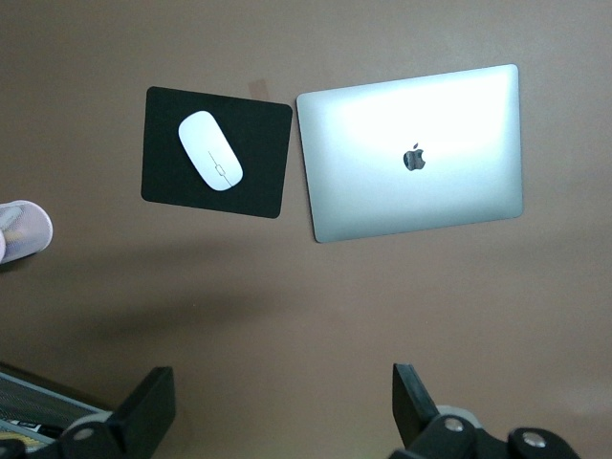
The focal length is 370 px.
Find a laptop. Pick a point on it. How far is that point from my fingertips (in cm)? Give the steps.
Where the fingertips would meet: pixel (285, 373), depth ≈ 16.4 cm
Laptop: pixel (415, 153), depth ≈ 52.0 cm
Forward = object depth - fingertip depth = 52.0 - 16.4 = 35.6 cm
Right of the fingertips ≈ 16.0 cm
Down from the fingertips ≈ -17.5 cm
Straight-line distance = sqrt(forward^2 + right^2 + down^2) = sqrt(35.6^2 + 16.0^2 + (-17.5)^2) = 42.8 cm
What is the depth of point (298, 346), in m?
0.58
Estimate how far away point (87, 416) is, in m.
0.56
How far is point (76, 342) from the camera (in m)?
0.59
